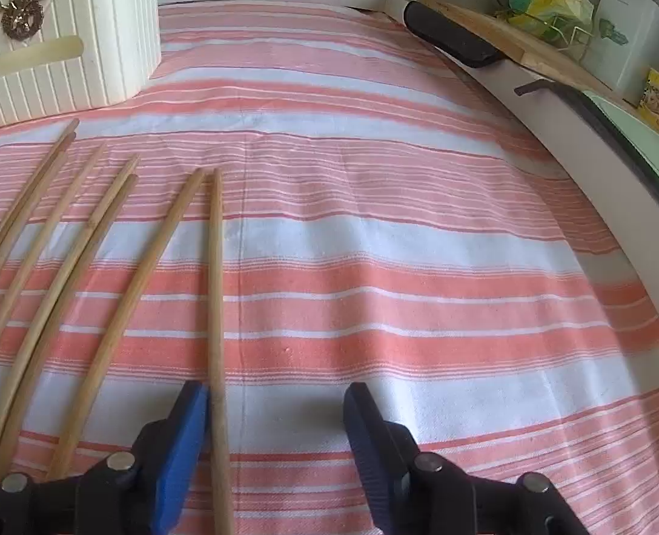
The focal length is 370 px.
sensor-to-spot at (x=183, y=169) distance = 19 cm.
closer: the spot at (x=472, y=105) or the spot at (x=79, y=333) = The spot at (x=79, y=333).
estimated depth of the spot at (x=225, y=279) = 15 cm.
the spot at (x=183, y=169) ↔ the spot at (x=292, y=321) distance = 11 cm.
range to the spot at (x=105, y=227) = 16 cm.
